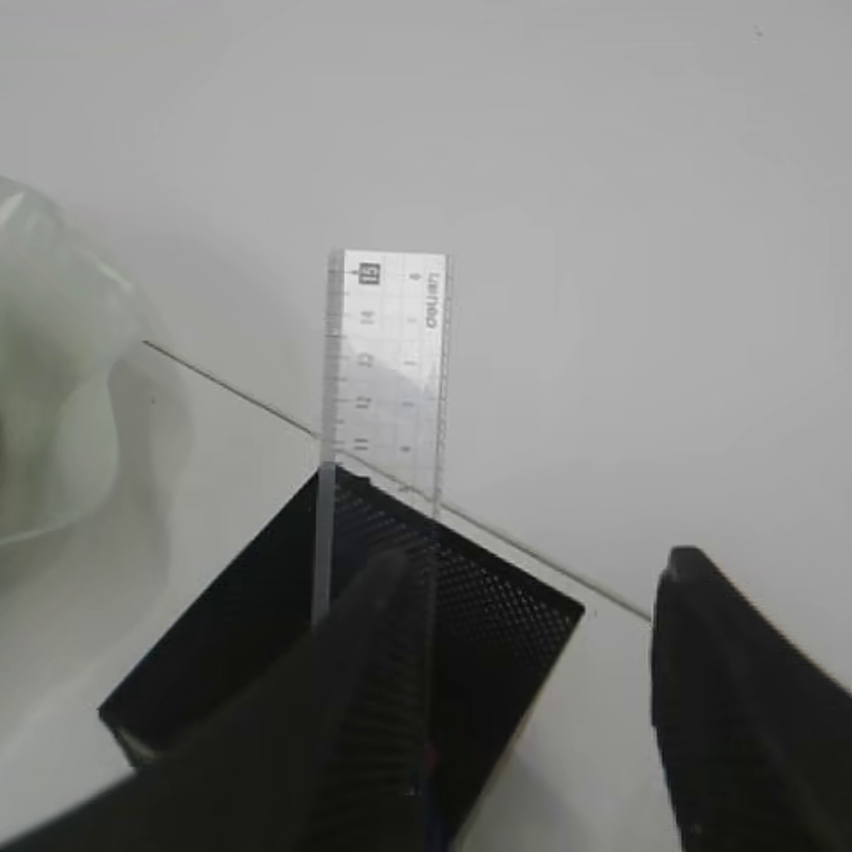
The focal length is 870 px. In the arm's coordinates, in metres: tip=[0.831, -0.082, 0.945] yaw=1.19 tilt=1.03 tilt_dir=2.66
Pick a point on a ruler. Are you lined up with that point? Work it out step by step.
Ruler: at (389, 297)
Going straight down, the gripper lands at: (464, 726)
Gap right in the image ≈ -0.024 m
Gap up in the image ≈ 0.085 m
Image right, in the arm's axes = (cos(yaw), sin(yaw)) = (cos(1.19), sin(1.19)) = (0.372, 0.928)
Image up, in the arm's axes = (-sin(yaw), cos(yaw)) = (-0.928, 0.372)
Move = gap right · image right + gap up · image up = -0.024 · (0.372, 0.928) + 0.085 · (-0.928, 0.372) = (-0.088, 0.009) m
Target = tip + move = (0.831, -0.082) + (-0.088, 0.009) = (0.743, -0.073) m
Length of the move = √((-0.088)² + 0.009²) = 0.088 m
Lined up (within 0.02 m)? 0.088 ≥ 0.02, so no
